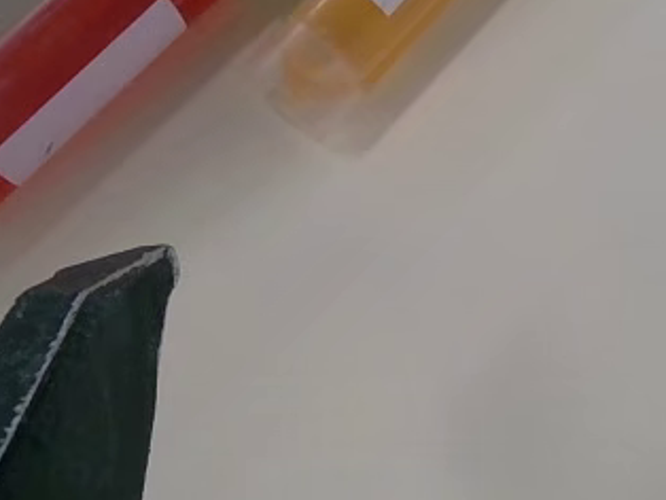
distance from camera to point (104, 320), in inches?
3.1 in
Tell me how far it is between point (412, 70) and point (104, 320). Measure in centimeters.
16.3 cm
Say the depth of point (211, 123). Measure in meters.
0.219 m
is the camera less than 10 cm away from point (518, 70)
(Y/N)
N
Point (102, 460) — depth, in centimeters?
7.8 cm
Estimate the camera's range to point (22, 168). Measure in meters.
0.199 m
